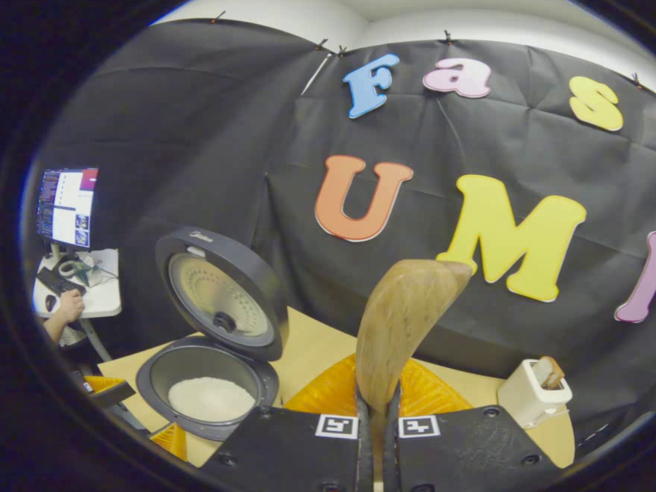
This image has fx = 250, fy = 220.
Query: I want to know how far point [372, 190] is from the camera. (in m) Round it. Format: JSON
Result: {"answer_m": 0.77}
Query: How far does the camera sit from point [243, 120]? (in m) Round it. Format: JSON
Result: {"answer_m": 0.85}
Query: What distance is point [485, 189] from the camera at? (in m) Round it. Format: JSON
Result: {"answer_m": 0.54}
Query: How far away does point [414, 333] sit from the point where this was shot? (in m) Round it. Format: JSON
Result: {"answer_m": 0.08}
